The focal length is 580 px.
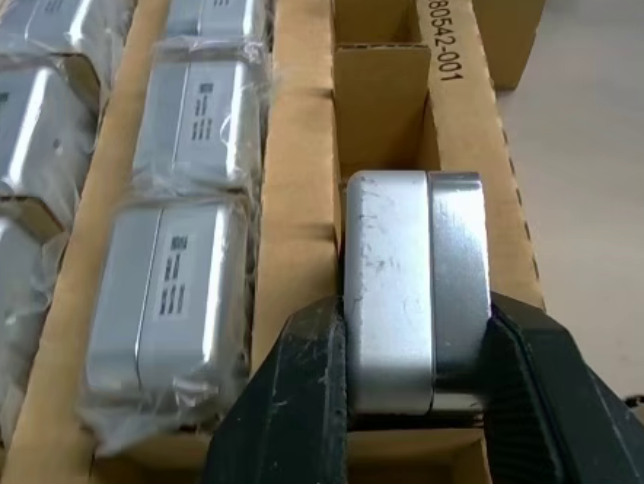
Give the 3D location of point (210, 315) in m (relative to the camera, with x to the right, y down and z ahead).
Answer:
(-0.019, 0.013, 0.100)

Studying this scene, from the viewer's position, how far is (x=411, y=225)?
93 mm

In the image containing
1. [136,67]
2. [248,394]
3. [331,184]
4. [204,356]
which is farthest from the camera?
[136,67]

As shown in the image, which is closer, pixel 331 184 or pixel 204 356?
pixel 204 356

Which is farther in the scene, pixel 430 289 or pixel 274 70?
pixel 274 70

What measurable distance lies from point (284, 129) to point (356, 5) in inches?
2.68

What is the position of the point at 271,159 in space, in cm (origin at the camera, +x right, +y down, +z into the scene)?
(-1.2, -1.9, 13.8)

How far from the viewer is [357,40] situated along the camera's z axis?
0.639 ft

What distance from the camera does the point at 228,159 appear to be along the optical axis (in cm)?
12.4

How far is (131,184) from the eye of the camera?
12.1cm

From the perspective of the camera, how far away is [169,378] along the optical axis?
3.79 inches

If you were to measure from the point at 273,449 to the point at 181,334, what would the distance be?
42mm

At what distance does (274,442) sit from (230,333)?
0.132ft

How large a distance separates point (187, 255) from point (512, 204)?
72 millimetres

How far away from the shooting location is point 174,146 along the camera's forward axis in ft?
0.417

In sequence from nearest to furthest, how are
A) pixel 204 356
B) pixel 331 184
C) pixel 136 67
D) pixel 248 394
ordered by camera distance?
1. pixel 248 394
2. pixel 204 356
3. pixel 331 184
4. pixel 136 67

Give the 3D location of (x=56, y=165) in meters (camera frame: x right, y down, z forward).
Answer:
(-0.063, -0.018, 0.140)

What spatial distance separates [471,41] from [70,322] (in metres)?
0.127

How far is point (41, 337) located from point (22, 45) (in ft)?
0.276

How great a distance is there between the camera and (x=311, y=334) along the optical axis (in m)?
0.081

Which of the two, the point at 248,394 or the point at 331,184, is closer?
the point at 248,394

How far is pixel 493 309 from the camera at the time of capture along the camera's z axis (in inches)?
3.49

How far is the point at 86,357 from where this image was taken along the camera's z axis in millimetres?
101
